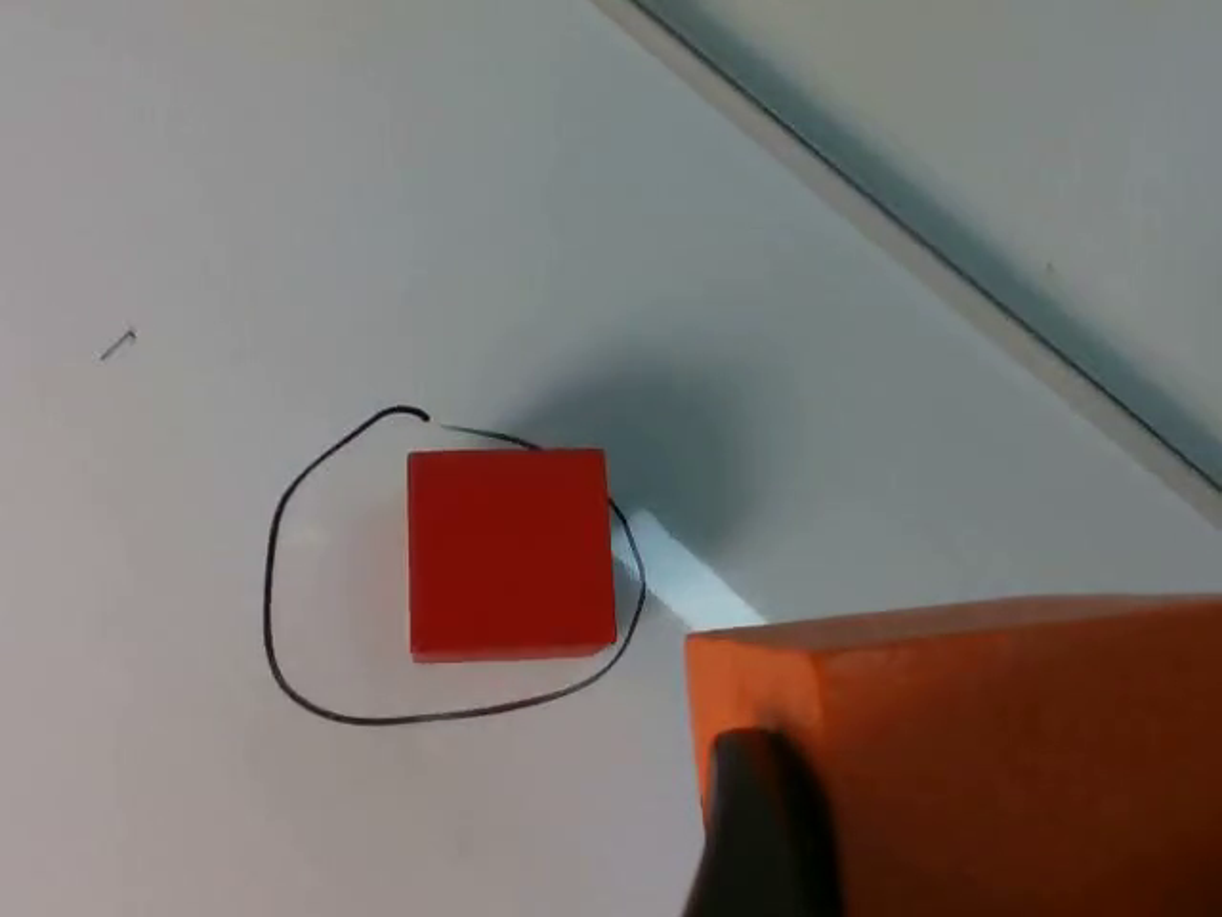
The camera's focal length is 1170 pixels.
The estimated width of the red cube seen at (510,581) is 1.9 in.
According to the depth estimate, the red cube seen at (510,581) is 10.8 in from the camera.
